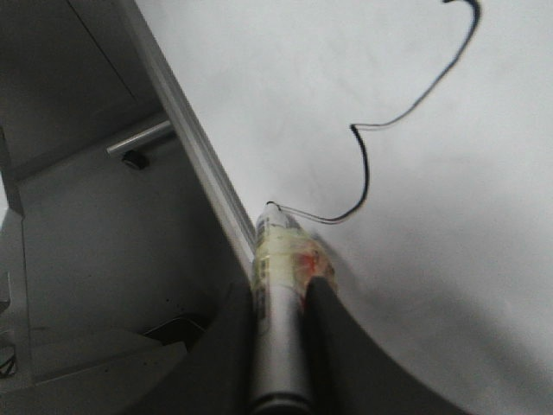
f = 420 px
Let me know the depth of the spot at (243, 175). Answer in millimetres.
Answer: roughly 226 millimeters
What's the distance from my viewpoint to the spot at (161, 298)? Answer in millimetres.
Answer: roughly 1071 millimeters
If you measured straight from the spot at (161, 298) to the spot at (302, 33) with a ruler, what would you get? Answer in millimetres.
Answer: roughly 990 millimeters
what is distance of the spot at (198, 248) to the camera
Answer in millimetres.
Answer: roughly 1110 millimeters
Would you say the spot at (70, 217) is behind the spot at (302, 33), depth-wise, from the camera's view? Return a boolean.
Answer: true
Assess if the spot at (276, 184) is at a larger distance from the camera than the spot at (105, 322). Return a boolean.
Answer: false
